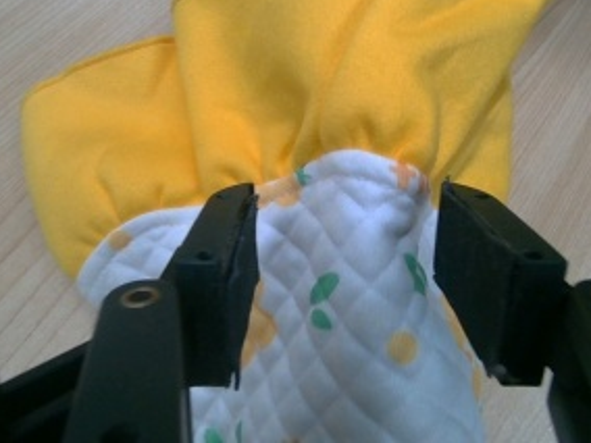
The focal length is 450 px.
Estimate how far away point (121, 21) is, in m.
0.211
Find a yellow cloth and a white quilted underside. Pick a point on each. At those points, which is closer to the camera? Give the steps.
Yellow cloth: pixel (398, 34), depth ≈ 13.7 cm
White quilted underside: pixel (358, 375), depth ≈ 8.7 cm
Comparison: 8.7 < 13.7
Answer: white quilted underside
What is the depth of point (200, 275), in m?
0.071
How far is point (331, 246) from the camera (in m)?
0.097
